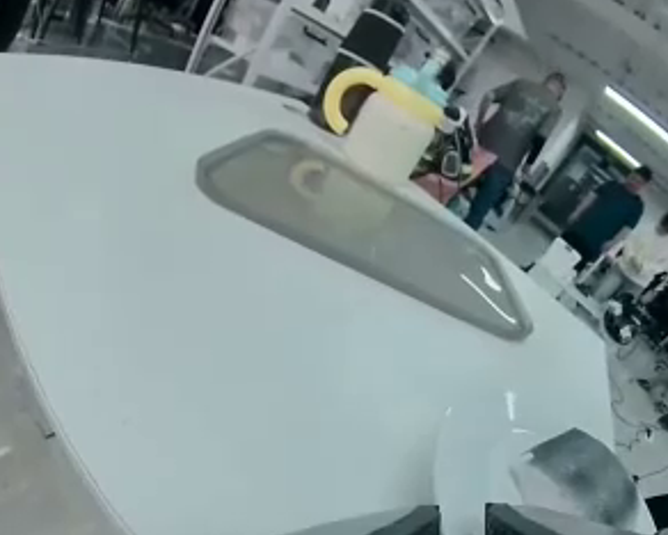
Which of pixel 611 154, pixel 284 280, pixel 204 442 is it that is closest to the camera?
pixel 204 442

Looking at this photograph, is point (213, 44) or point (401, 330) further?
point (213, 44)

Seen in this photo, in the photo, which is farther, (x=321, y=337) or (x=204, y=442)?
(x=321, y=337)

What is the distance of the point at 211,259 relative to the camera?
0.230m

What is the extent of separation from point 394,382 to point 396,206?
12.37 inches

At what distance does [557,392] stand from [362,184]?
0.356 metres

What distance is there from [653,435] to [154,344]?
3.211 meters

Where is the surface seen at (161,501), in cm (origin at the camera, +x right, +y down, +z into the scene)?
(-6.7, 7.7, 10.8)

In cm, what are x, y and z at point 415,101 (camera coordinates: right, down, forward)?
(10.4, -24.4, 48.7)

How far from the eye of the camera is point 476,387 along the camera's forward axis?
22.5 cm

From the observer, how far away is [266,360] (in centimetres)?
18.1

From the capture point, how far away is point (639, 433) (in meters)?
1.683

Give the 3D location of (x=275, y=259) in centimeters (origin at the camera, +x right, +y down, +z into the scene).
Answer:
(-4.1, -0.6, 25.9)

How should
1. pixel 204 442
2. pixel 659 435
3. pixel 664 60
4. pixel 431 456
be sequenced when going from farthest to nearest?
pixel 664 60
pixel 659 435
pixel 431 456
pixel 204 442

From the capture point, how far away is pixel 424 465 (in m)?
0.154

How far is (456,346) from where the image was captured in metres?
0.261

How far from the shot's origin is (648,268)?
6.402 feet

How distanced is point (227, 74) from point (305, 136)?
66.49 inches

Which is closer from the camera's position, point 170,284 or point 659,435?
point 170,284

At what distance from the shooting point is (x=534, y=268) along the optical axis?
2.276m

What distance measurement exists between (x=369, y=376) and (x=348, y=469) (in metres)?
0.065

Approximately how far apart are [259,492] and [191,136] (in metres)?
0.356

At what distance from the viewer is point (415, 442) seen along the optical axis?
0.544ft
